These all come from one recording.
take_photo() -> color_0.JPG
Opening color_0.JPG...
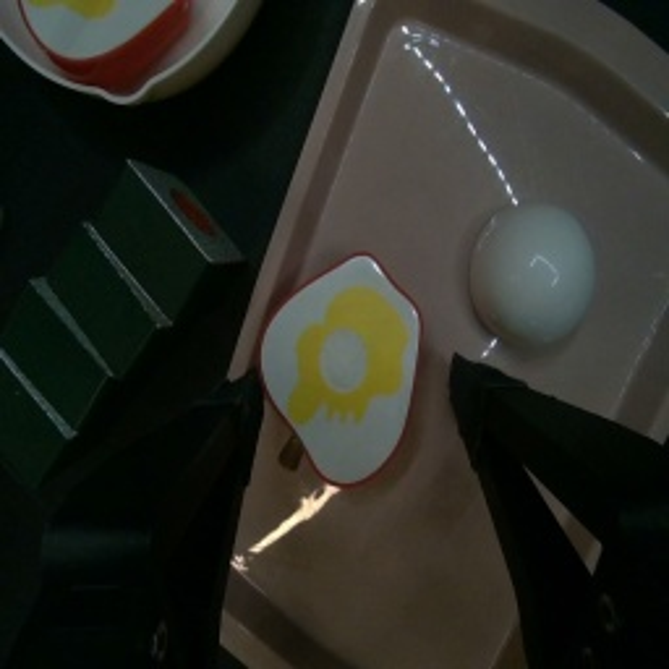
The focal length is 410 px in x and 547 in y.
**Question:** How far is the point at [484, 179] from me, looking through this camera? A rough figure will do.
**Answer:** 15 centimeters

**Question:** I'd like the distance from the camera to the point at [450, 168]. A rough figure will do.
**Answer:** 15 centimeters

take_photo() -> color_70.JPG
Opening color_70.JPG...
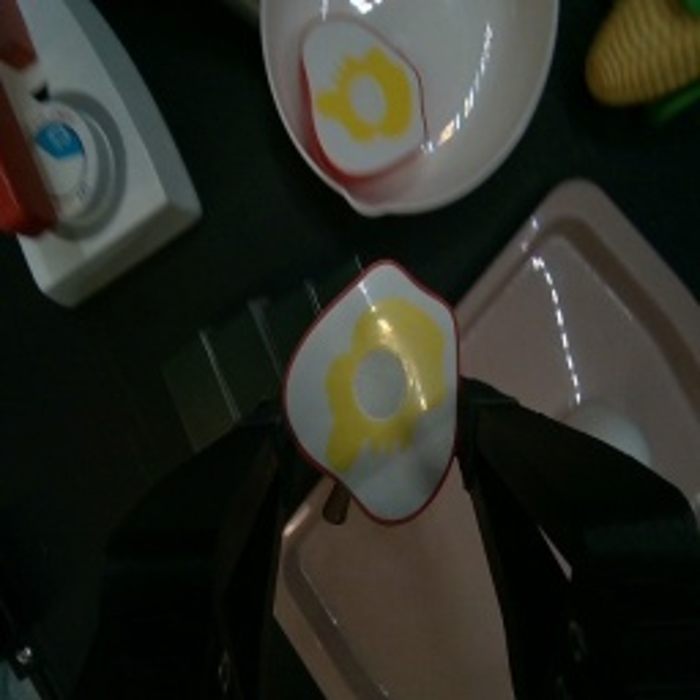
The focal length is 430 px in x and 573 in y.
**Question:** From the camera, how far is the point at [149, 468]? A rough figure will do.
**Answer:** 21 centimeters

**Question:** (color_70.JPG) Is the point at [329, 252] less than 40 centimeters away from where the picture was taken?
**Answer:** yes

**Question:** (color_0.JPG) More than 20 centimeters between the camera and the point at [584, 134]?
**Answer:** no

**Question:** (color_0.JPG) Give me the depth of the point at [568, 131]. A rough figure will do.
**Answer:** 15 centimeters

